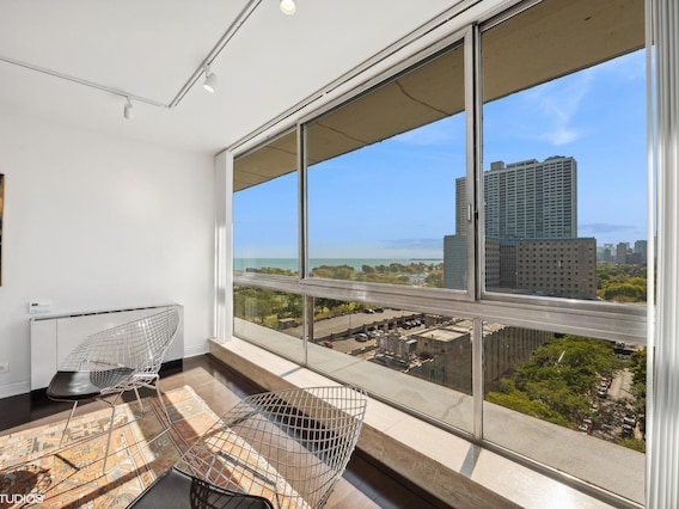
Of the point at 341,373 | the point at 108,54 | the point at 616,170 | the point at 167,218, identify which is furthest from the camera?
the point at 167,218

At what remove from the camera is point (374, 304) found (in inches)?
101

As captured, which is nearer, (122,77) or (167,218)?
(122,77)

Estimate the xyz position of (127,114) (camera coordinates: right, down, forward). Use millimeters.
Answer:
(-1837, -1213, 2746)

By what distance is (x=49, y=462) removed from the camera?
2.06m

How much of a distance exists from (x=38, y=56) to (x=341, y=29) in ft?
6.85

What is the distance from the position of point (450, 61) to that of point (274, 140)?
214 centimetres

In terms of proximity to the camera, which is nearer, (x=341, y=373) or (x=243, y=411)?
(x=243, y=411)

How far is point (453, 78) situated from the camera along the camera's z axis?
2.13 meters

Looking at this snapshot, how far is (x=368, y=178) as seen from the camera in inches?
104

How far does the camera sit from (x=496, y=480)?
166 centimetres

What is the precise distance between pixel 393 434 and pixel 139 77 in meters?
3.18

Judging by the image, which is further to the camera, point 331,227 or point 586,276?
point 331,227

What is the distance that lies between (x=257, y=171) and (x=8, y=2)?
247 cm

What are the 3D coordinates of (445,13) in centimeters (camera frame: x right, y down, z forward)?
(61, -139, 191)

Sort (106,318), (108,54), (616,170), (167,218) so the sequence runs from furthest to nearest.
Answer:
(167,218) → (106,318) → (108,54) → (616,170)

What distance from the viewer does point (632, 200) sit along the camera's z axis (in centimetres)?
151

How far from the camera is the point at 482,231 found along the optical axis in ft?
6.48

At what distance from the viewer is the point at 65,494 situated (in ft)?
5.90

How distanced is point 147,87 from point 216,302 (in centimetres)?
264

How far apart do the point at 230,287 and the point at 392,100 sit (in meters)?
2.99

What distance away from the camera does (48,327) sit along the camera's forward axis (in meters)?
3.05

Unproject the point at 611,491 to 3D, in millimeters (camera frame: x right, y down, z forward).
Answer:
(1248, 1092, 1549)
